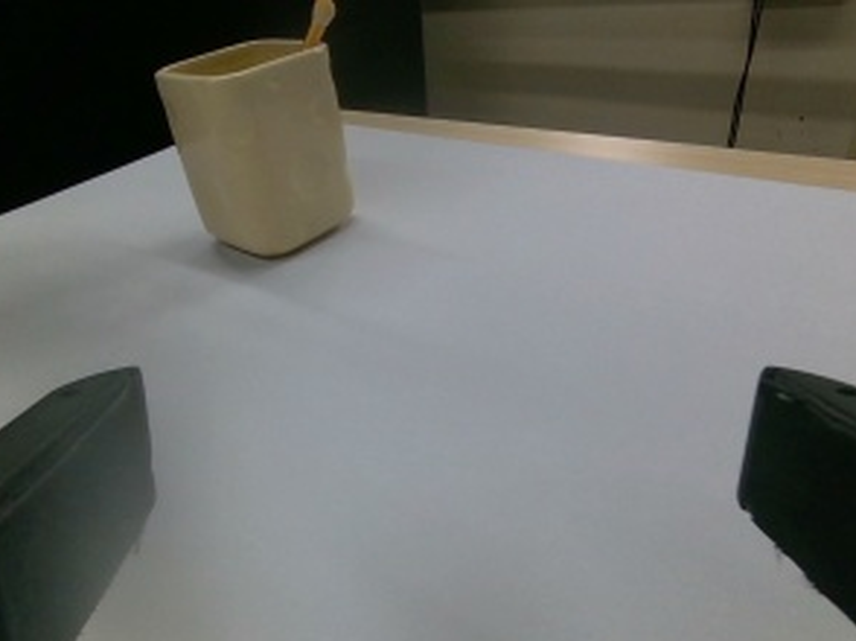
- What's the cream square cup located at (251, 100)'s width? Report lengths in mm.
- About 99 millimeters across.
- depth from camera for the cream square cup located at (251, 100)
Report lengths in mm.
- The depth is 334 millimeters.
